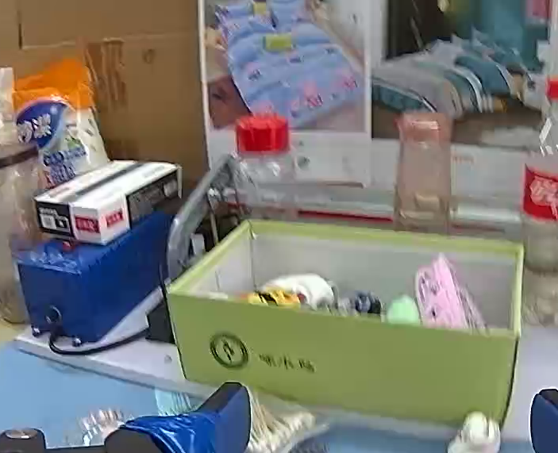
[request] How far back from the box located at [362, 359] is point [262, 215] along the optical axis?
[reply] 18.1 centimeters
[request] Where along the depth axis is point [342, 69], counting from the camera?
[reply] 65.4 centimeters
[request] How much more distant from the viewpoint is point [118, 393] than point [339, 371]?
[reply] 8.2 centimeters
